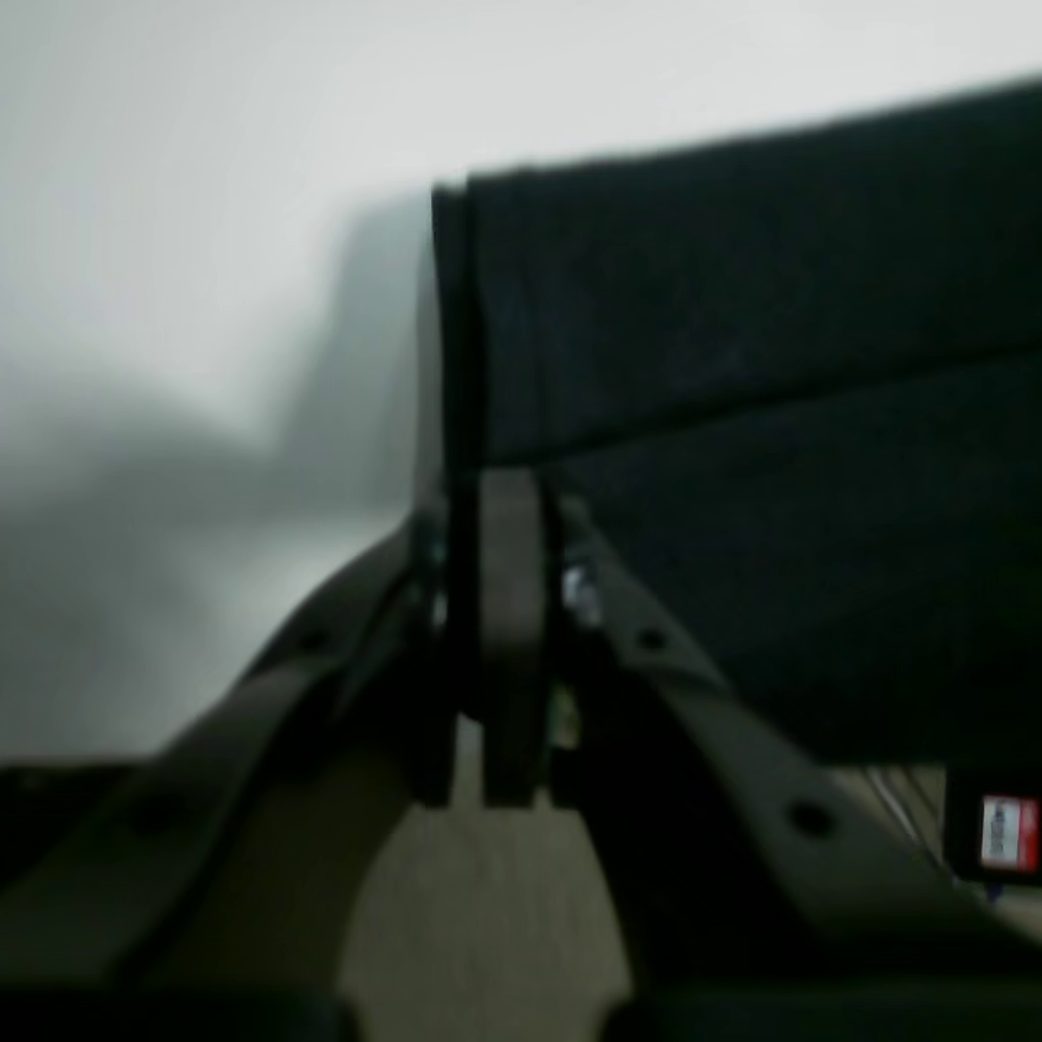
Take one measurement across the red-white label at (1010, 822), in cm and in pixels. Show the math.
Real span ≈ 7.9 cm
Edge pixels: (1008, 868), (1012, 797)
Span in pixels = √((1012 - 1008)² + (868 - 797)²) = 71 px
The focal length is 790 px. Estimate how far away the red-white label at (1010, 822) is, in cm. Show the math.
Depth = focal length × real span / span in pixels = 790 × 7.9 / 71 = 87.9 cm
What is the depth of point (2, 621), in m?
0.265
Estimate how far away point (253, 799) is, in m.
0.065
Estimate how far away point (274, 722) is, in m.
0.072
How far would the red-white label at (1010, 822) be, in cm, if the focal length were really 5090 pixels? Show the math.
Depth = focal length × real span / span in pixels = 5090 × 7.9 / 71 = 566.4 cm
